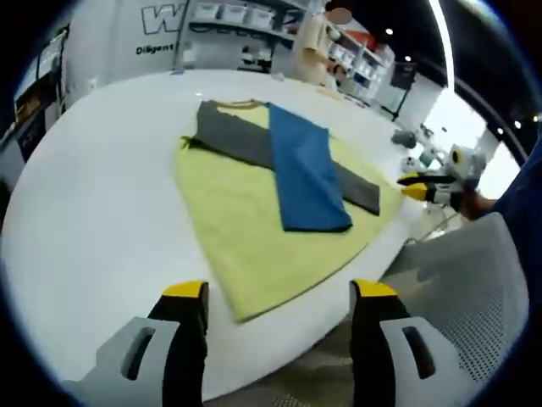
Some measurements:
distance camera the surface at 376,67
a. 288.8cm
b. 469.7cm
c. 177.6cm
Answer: a.
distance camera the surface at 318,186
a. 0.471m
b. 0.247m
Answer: b.
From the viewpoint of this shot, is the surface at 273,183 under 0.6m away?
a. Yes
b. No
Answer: a.
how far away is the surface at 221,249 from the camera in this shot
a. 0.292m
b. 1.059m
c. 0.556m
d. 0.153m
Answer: d.
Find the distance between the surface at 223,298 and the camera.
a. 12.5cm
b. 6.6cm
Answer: a.
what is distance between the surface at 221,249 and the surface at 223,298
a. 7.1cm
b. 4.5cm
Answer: b.
